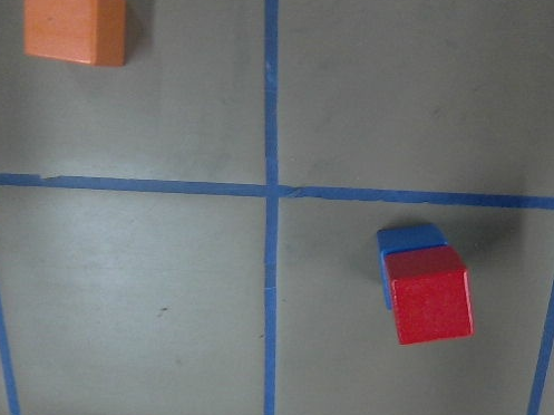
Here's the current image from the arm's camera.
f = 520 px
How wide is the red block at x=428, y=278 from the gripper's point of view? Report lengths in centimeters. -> roughly 4.9 centimeters
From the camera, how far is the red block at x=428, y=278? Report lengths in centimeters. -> roughly 33.1 centimeters
